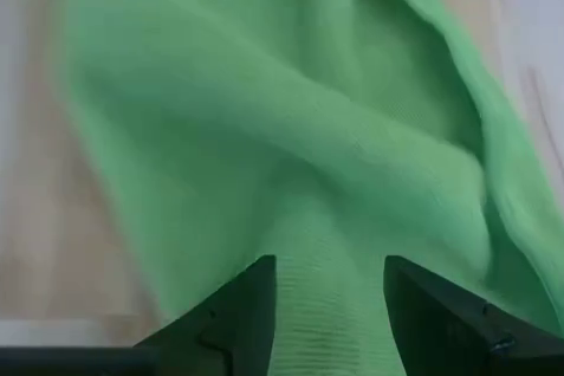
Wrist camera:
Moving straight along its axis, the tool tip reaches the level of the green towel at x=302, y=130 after 0.04m.
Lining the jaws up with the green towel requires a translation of 0.01m left and 0.03m up.
